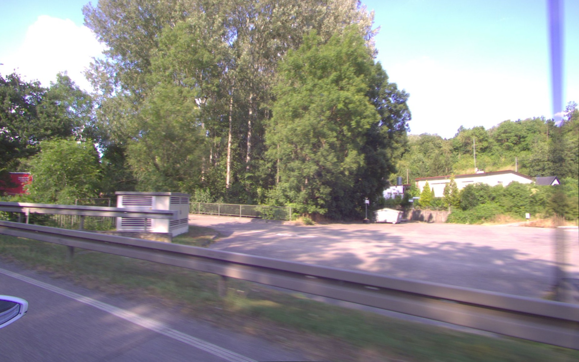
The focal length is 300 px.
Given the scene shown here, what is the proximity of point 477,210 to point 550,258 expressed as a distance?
3292 centimetres

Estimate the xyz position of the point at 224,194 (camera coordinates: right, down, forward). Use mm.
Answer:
(-6988, 798, 31553)

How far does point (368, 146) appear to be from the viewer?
2810 centimetres

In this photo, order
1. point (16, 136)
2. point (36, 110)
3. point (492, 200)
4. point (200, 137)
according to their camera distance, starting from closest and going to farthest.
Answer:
point (200, 137)
point (16, 136)
point (36, 110)
point (492, 200)

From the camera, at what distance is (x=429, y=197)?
155ft

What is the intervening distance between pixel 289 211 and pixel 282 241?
29.4ft

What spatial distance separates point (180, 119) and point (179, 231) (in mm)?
5598

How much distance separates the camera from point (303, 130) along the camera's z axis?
2045 cm

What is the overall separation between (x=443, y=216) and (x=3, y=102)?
5008 centimetres

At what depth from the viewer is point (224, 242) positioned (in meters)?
12.5

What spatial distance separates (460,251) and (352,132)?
13.0 m

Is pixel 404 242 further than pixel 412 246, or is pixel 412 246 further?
pixel 404 242

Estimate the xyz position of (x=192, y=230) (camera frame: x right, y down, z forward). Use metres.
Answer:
(-4.80, 2.07, 14.57)

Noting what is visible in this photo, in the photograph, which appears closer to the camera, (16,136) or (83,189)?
(83,189)

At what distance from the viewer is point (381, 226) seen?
23.6 metres

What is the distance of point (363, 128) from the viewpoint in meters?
21.6

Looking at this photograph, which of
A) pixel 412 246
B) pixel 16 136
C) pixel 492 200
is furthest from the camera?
pixel 492 200

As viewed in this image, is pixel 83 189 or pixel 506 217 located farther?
pixel 506 217

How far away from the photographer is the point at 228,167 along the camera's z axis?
1469 inches

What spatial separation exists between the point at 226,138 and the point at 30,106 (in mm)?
19502

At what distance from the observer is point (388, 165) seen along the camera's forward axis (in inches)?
1106

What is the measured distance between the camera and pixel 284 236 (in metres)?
15.2

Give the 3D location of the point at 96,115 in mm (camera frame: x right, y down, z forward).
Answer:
(-23090, -8130, 35388)
